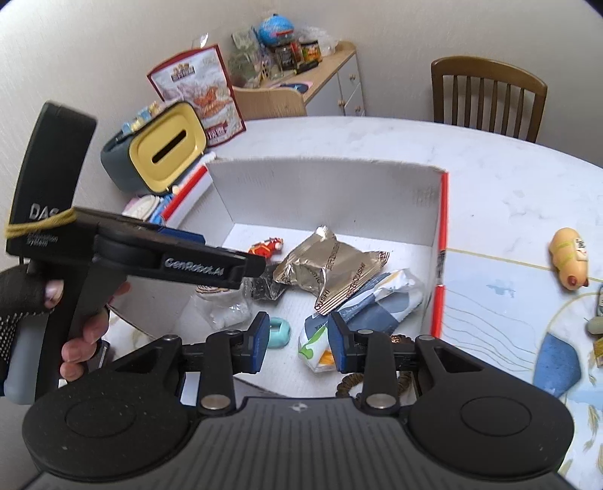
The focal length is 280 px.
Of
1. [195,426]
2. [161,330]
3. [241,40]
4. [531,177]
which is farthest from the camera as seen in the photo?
[241,40]

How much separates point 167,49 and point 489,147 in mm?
789

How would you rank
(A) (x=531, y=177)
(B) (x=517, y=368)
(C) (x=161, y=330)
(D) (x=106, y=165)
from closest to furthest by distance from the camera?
(B) (x=517, y=368) → (C) (x=161, y=330) → (A) (x=531, y=177) → (D) (x=106, y=165)

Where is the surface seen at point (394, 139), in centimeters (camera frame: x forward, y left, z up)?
(45.2, -16.9, 19.8)

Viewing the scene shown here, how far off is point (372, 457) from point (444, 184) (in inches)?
8.87

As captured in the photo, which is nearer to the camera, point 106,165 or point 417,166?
point 417,166

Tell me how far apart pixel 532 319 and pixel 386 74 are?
106.6 cm

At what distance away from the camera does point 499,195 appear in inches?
12.64

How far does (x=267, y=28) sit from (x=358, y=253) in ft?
3.264

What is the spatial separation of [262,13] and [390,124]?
85.2cm

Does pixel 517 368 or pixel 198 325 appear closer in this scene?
pixel 517 368

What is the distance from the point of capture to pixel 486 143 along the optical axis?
0.394 meters

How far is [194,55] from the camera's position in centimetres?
43.6

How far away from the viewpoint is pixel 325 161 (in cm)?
26.9

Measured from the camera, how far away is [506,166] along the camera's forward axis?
0.350 m

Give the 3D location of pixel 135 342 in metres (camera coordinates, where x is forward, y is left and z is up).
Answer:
(0.310, 0.213, -0.119)

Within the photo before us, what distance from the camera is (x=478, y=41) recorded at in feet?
2.113

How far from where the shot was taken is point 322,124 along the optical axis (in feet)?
1.760

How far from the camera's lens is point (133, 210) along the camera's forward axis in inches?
18.49

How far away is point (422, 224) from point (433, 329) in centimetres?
15.9

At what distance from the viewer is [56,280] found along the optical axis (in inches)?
4.33

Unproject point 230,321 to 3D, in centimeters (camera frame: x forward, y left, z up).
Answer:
(28.5, 7.2, -7.4)
